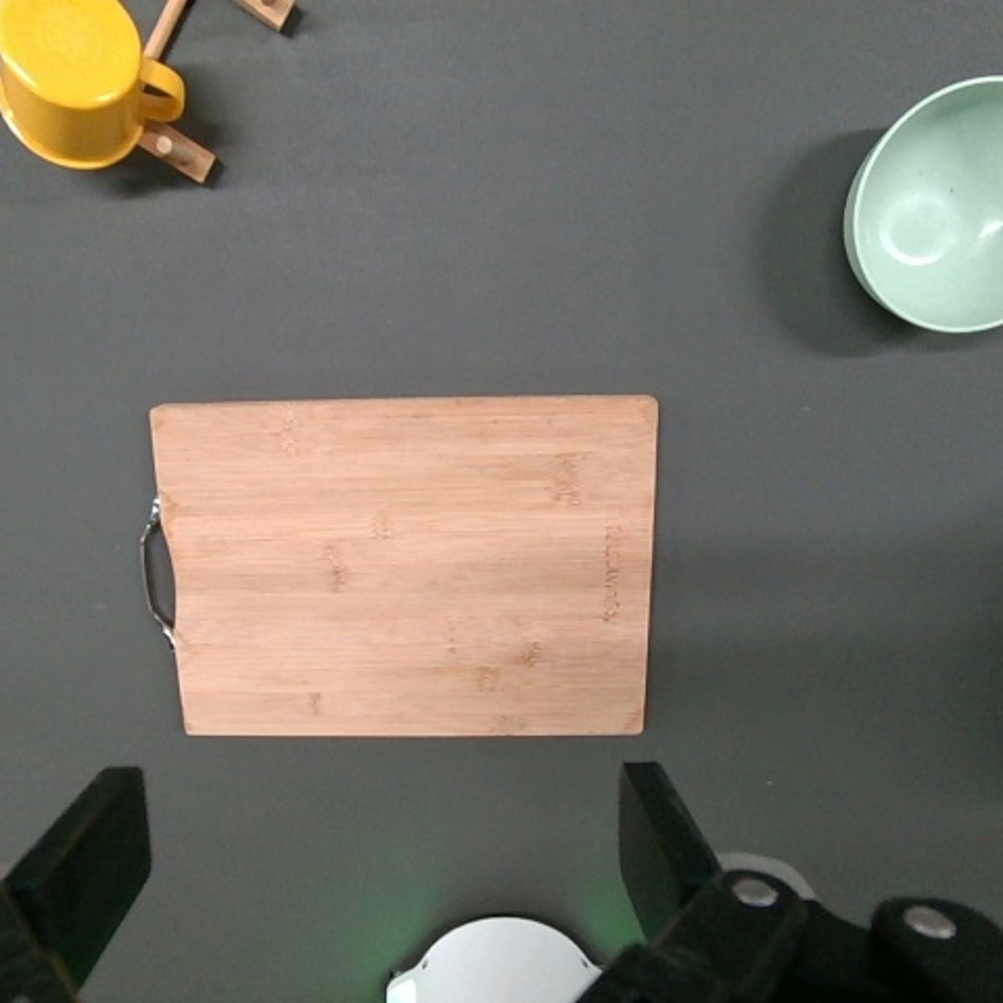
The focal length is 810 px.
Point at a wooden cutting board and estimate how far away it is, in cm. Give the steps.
Position in the image: (395, 565)
Edge pixels: (174, 566), (650, 566)
Apparent size = 650 − 174 = 476 px
Actual size ≈ 32.5 cm
Depth = focal length × actual size ÷ apparent size = 810 × 32.5 ÷ 476 = 55.3 cm
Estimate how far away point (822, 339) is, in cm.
51.9
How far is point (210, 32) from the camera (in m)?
0.488
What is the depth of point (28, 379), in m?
0.539
